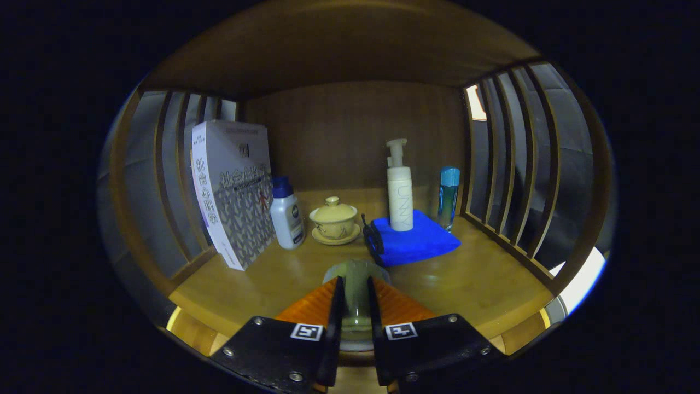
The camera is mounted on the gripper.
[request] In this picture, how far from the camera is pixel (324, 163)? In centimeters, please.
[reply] Roughly 36.8 cm.
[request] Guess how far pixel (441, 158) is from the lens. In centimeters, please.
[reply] That's 35.0 cm.
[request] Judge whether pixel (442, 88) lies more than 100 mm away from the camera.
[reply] yes
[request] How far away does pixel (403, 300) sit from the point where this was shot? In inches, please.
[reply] Looks like 3.9 in.
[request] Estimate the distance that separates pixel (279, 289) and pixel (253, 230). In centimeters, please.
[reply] Approximately 12.6 cm.
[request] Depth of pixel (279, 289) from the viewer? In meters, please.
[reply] About 0.194 m.
